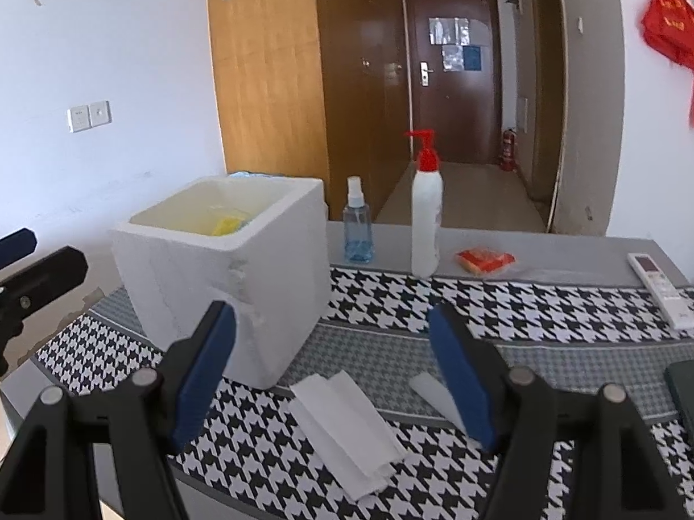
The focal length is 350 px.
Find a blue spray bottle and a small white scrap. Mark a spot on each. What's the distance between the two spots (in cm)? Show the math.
Blue spray bottle: pixel (358, 227), depth: about 51.0 cm
Small white scrap: pixel (437, 389), depth: about 28.1 cm
Difference across the image: about 15.3 cm
Depth difference = 51.0 - 28.1 = 22.9 cm
Straight-line distance = sqrt(difference across the image^2 + depth difference^2) = sqrt(15.3^2 + 22.9^2) = 27.5 cm
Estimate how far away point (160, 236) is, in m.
0.270
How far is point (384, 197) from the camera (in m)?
2.700
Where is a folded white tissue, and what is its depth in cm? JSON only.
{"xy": [348, 432], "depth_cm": 24.0}
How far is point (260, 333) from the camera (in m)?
0.280
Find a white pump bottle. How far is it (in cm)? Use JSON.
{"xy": [426, 221], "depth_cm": 43.8}
